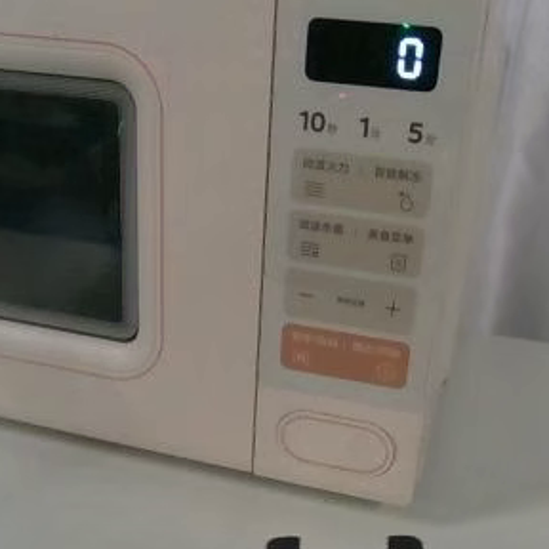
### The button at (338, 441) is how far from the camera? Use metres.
0.36 metres

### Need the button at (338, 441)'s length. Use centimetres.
6 centimetres

